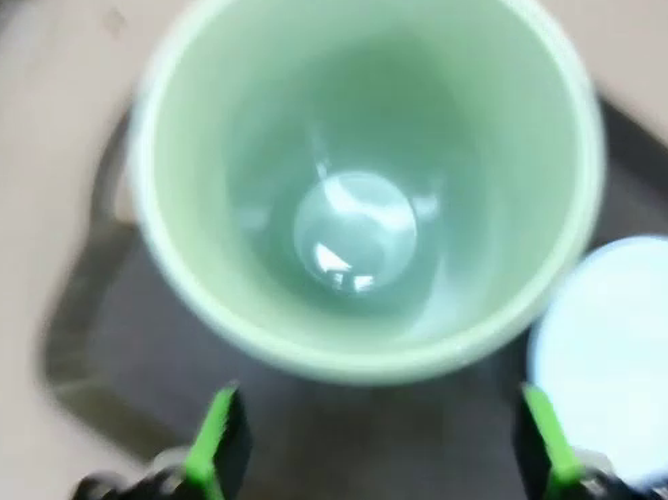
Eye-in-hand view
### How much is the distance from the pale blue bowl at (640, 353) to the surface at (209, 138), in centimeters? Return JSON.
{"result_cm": 19.9}

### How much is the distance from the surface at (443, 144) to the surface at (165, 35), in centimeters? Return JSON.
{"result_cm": 19.6}

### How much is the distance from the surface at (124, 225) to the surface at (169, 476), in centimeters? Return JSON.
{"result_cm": 17.7}

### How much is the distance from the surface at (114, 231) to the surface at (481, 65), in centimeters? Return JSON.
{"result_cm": 20.1}

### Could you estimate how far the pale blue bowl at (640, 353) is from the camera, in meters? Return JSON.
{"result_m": 0.189}

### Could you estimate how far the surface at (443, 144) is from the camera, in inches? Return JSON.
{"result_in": 6.4}

